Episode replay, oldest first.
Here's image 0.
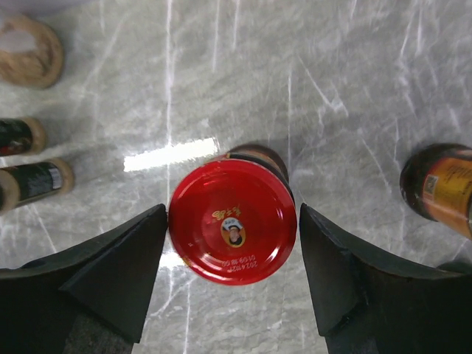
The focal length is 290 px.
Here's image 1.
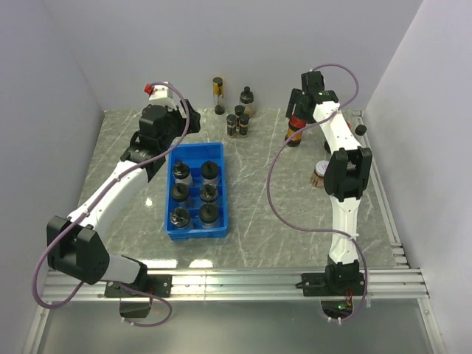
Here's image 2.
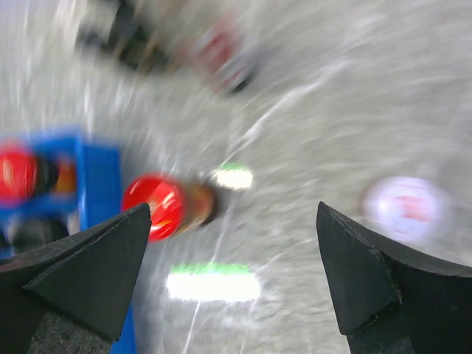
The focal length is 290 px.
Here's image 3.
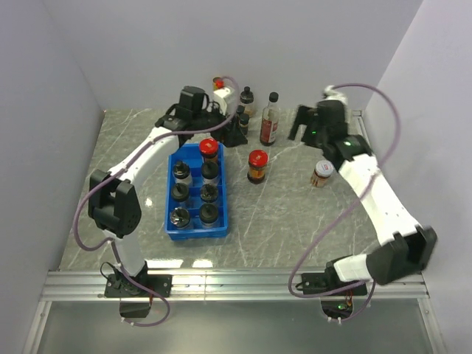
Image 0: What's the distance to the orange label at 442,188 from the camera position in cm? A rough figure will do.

roughly 19 cm

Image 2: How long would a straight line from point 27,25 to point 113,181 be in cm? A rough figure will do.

roughly 34 cm

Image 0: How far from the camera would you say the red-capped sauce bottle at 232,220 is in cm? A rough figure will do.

roughly 14 cm

